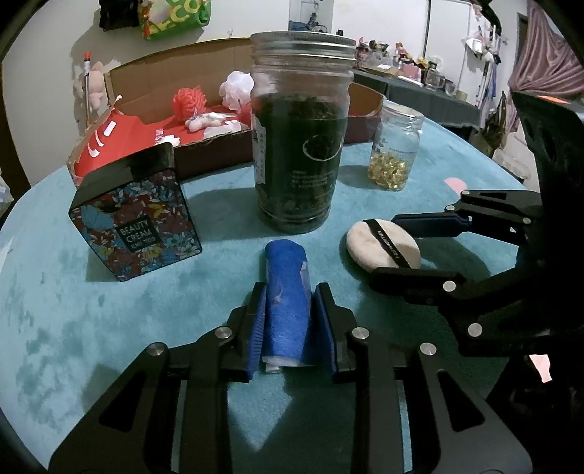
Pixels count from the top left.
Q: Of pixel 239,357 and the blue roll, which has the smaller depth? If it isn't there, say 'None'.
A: pixel 239,357
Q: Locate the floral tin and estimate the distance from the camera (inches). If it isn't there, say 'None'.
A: 135,222, 4.0 inches
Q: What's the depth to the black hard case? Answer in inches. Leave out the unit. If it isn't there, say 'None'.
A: None
